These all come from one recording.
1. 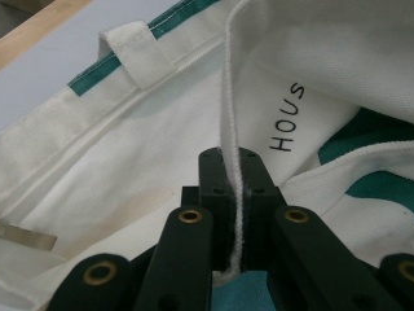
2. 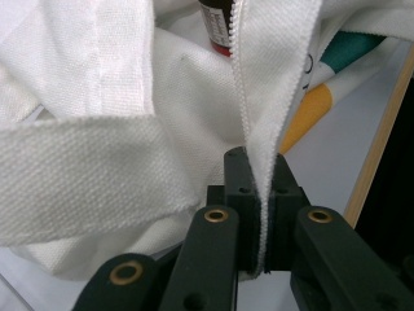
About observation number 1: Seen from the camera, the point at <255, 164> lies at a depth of 9.5 centimeters.
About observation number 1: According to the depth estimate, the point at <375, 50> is 12.6 centimeters from the camera.
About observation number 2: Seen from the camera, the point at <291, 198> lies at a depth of 7.6 centimeters.
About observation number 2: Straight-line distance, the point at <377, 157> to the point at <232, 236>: 11.1 centimeters.
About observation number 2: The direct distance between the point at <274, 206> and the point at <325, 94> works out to 9.9 centimeters.
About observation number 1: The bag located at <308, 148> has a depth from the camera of 17.3 centimeters.
